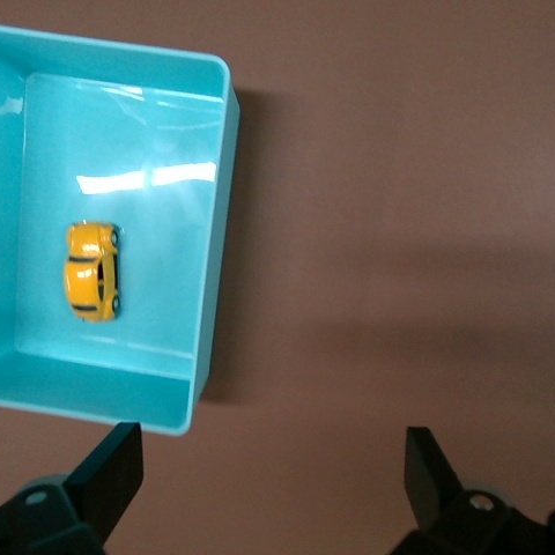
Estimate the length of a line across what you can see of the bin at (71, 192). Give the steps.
True span ≈ 32.4 cm
Edges: (45, 411), (90, 39)
Span in pixels = √((90 - 45)² + (411 - 39)²) = 375 px
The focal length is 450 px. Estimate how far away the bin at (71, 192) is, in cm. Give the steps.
Distance from the camera = focal length · true span / span in pixels = 450 · 32.4 / 375 = 38.9 cm
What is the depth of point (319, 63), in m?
0.442
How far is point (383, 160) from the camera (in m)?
0.454
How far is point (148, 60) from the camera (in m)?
0.371
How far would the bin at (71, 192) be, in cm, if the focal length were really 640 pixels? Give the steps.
Distance from the camera = focal length · true span / span in pixels = 640 · 32.4 / 375 = 55.3 cm
